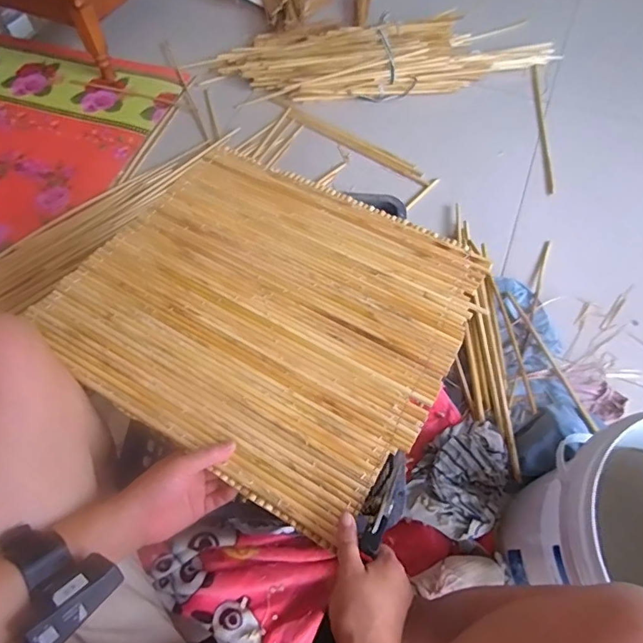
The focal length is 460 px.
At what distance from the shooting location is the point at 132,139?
4.163 ft

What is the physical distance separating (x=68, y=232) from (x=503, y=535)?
1.10 meters

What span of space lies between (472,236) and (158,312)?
752 mm

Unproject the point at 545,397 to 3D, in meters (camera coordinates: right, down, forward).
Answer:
(0.422, 0.144, 0.876)

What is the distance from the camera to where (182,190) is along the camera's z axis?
71.0cm

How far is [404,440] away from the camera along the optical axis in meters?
0.51

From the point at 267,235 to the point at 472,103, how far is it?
93.7cm

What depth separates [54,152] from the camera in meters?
1.23

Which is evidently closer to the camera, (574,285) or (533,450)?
(533,450)

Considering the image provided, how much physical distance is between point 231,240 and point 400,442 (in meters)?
0.37

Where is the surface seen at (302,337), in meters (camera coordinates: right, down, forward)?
(-0.024, 0.021, 0.583)

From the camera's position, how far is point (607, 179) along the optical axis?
128.1cm

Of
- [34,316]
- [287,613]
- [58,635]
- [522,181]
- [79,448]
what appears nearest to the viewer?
[58,635]

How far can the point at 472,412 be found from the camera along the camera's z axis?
831 millimetres

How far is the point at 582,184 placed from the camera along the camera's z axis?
4.015 feet

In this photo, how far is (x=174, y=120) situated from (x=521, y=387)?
1.13 meters

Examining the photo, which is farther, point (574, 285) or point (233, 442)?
point (574, 285)

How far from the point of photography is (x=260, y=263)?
64.7cm

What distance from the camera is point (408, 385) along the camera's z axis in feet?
1.81

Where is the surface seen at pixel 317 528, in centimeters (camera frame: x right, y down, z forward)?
(-0.4, 20.6, 45.9)

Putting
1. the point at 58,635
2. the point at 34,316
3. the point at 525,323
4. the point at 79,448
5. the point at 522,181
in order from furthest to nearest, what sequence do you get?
the point at 522,181 > the point at 525,323 > the point at 34,316 > the point at 79,448 > the point at 58,635

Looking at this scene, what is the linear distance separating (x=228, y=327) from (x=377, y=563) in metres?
0.32

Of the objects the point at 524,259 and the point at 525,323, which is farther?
the point at 524,259
